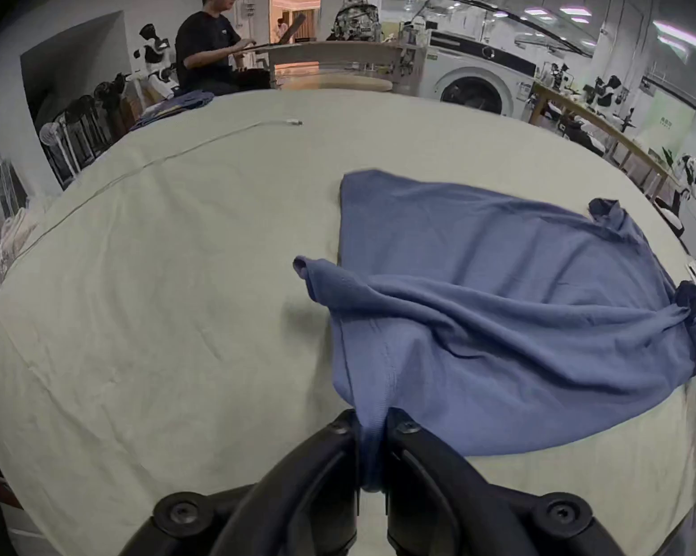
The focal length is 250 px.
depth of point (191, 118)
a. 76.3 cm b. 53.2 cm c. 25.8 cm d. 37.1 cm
b
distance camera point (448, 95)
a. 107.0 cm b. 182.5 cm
a
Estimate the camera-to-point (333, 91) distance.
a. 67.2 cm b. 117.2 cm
a
